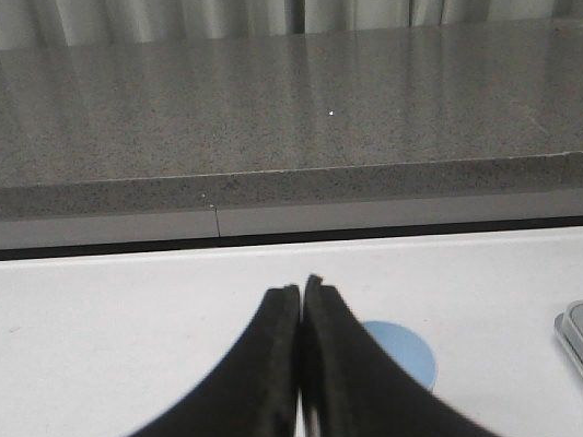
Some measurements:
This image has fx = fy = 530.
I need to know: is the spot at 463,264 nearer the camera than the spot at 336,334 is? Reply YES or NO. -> NO.
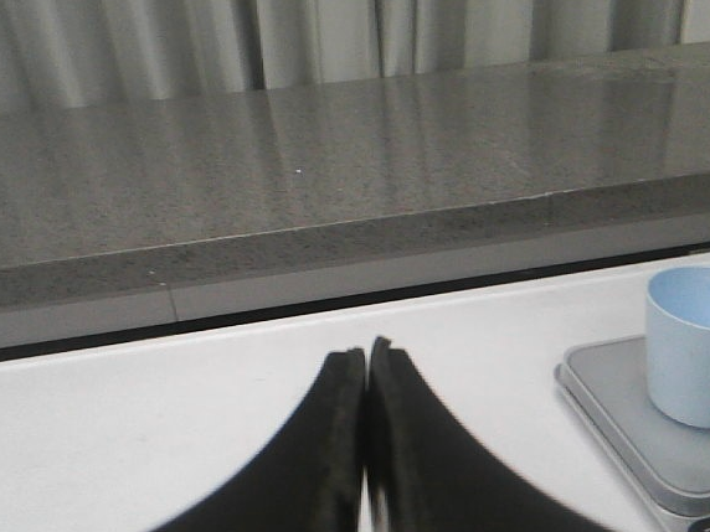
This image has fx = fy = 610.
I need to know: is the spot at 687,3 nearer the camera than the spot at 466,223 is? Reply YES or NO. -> NO.
